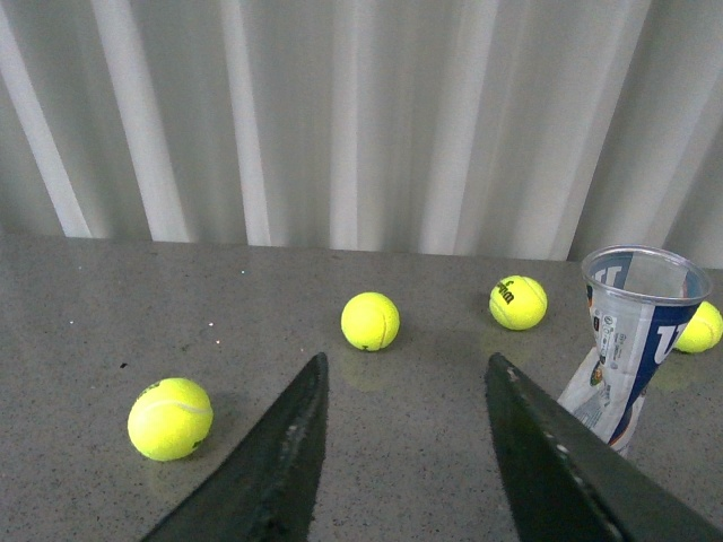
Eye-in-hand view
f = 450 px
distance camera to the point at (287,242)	74.6 centimeters
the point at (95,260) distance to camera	68.3 centimeters
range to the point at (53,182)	69.2 centimeters
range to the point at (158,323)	55.7 centimeters
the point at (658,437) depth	44.0 centimeters
